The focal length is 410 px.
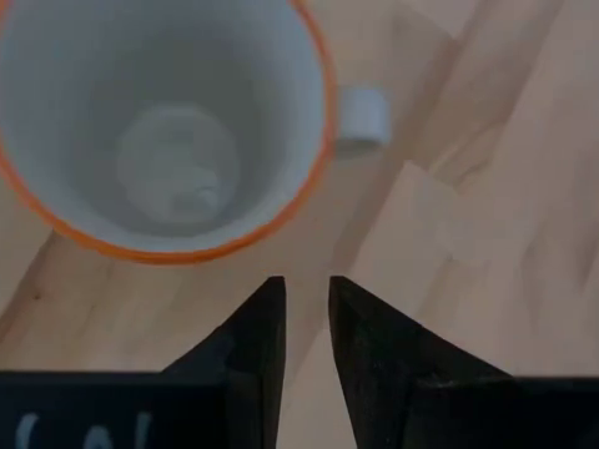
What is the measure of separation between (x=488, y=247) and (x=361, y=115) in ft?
0.511

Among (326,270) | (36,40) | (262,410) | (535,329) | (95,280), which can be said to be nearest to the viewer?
(262,410)

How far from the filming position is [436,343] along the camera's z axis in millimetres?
70

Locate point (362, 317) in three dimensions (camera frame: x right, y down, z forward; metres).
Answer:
(0.012, 0.018, 0.080)

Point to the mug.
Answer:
(155, 125)

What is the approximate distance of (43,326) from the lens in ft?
0.586

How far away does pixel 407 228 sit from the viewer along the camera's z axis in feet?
0.747

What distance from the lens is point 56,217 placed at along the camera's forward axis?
9.1 cm

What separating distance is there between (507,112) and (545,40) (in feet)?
0.179

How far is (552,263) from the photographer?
0.251m

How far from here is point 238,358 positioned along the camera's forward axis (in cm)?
6.3

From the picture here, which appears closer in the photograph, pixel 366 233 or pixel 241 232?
pixel 241 232

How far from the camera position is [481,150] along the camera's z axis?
0.241 meters

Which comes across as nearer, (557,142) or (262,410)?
(262,410)

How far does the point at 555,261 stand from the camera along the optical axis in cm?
25.1

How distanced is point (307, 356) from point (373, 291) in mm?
50

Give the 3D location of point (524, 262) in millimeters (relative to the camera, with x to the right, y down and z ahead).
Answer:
(133, 23, 246)

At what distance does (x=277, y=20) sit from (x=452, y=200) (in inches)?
6.39
